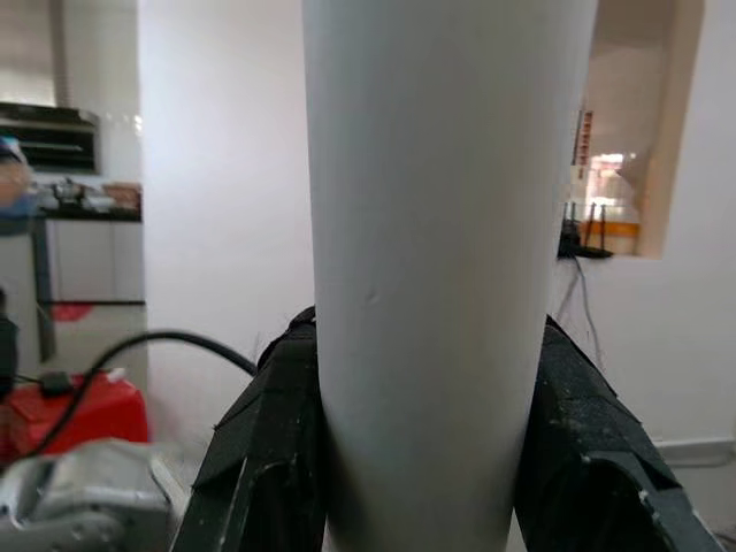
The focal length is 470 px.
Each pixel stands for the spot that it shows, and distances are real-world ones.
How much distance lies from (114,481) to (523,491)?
198 millimetres

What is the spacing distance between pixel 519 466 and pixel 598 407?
1.5 cm

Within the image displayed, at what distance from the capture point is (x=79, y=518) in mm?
194

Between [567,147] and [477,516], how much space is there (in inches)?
2.09

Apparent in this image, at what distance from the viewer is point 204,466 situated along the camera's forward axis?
0.203 ft

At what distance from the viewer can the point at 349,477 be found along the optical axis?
0.221 ft

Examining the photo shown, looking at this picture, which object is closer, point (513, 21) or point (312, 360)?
point (513, 21)

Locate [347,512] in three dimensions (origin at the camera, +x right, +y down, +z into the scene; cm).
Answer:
(-0.3, 3.7, 7.0)

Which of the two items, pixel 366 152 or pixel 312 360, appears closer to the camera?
pixel 366 152

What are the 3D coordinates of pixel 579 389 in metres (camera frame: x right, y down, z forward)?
(0.031, 0.018, 0.068)

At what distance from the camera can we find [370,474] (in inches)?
2.59

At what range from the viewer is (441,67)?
0.168ft

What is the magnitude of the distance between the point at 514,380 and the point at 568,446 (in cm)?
1.1

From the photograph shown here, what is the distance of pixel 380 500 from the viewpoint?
2.64 inches

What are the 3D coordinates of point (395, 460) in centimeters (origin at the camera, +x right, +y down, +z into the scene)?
(0.4, 2.6, 6.4)

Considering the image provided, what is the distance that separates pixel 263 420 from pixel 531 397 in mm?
39

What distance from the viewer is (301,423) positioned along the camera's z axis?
0.212 feet

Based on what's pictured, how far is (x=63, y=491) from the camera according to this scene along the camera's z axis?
0.651 ft

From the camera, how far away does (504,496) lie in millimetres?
70

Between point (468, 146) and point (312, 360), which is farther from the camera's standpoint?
point (312, 360)

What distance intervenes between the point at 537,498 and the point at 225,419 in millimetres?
47
